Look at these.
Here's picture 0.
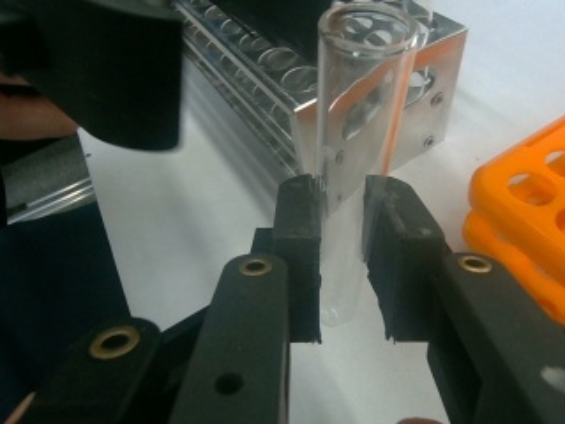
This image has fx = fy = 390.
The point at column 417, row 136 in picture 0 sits 21.9 centimetres from the camera.
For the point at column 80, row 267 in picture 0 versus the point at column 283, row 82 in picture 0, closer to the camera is the point at column 283, row 82 in picture 0.
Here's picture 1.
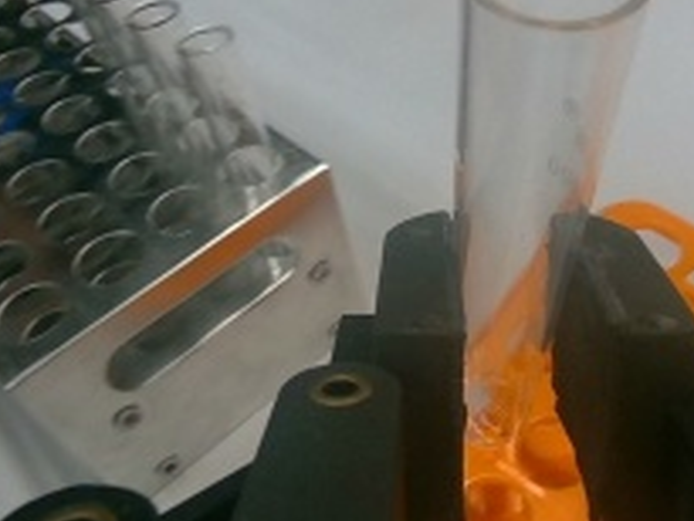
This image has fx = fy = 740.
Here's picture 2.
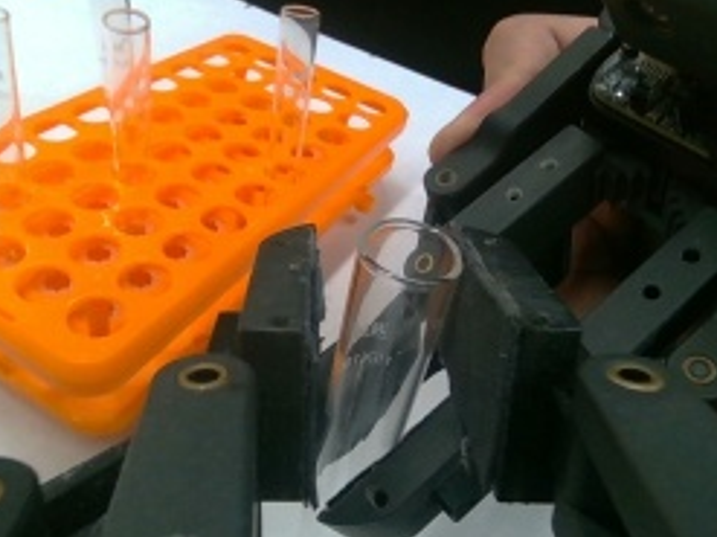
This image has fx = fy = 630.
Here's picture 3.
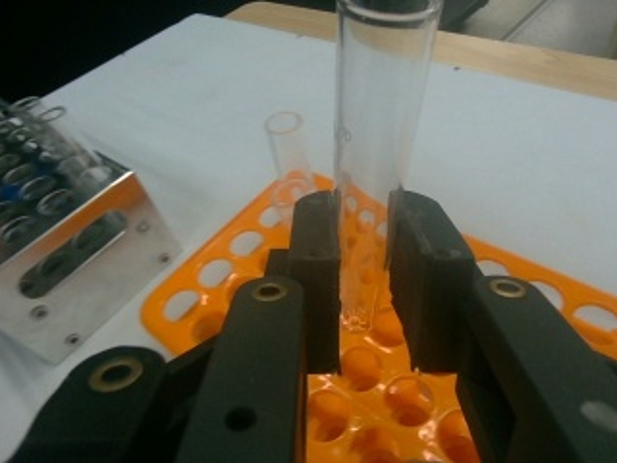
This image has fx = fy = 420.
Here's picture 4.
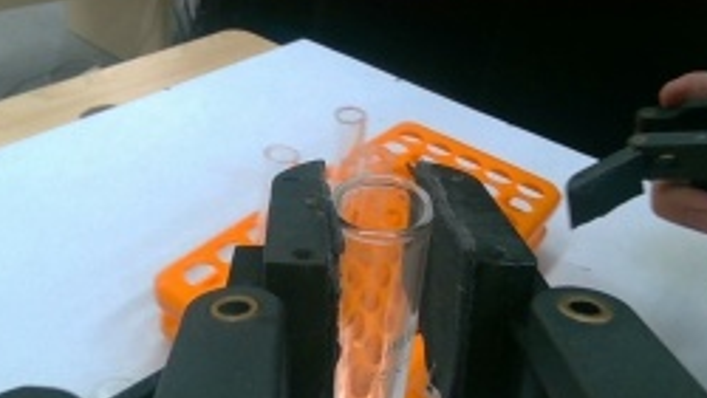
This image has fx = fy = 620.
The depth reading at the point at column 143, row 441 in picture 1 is 22.5 centimetres.
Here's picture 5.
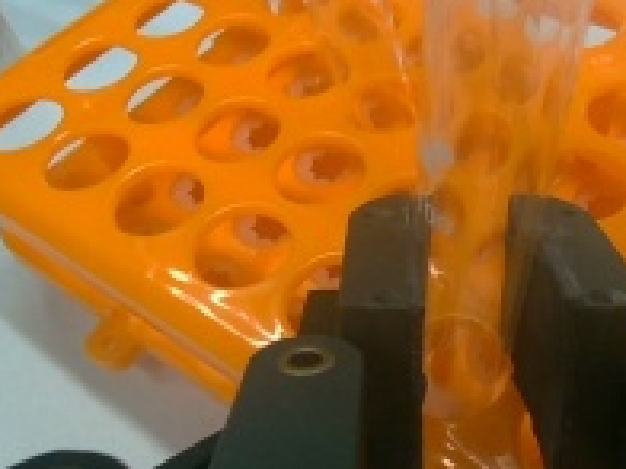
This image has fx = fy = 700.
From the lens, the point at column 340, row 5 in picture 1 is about 41.7 centimetres away.
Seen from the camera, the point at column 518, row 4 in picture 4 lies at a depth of 115.4 centimetres.
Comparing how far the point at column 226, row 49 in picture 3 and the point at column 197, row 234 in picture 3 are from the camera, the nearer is the point at column 197, row 234 in picture 3.
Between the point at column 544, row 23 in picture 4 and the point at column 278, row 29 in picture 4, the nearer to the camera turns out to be the point at column 544, row 23 in picture 4.
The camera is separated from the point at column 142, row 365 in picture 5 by 17.6 centimetres.
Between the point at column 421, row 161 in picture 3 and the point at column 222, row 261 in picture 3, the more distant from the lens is the point at column 421, row 161 in picture 3.
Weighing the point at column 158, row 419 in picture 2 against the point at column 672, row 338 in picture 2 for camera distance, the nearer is the point at column 158, row 419 in picture 2.
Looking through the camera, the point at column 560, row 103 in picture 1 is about 6.5 centimetres away.
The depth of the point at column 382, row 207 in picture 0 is 8.5 centimetres.
